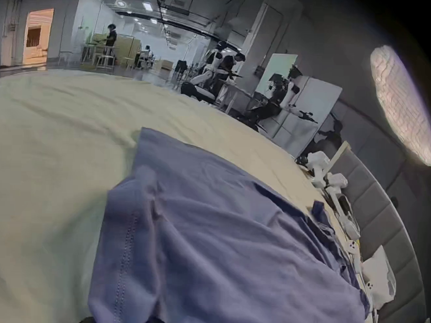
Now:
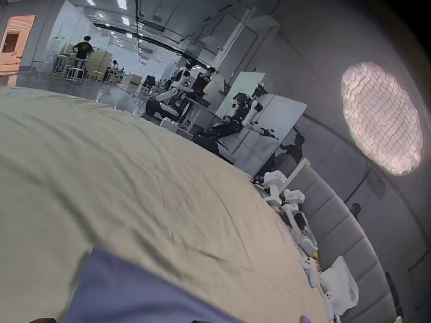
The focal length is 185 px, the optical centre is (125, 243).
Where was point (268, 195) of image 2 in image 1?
[312, 176]
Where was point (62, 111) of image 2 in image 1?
[105, 85]
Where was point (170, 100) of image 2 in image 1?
[205, 83]
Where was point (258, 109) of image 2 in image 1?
[295, 90]
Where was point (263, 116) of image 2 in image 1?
[301, 99]
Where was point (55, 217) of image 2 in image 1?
[118, 157]
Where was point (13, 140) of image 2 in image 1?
[62, 103]
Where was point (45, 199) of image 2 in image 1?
[105, 143]
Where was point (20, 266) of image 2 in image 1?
[83, 196]
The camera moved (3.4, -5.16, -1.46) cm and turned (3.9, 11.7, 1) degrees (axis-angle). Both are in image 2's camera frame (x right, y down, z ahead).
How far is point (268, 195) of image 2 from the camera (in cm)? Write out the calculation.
In image 1: (312, 176)
Lens distortion: too large to triangulate
Depth ≈ 79.1 cm
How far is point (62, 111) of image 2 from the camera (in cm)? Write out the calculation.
In image 1: (105, 85)
Lens distortion: too large to triangulate
Depth ≈ 45.3 cm
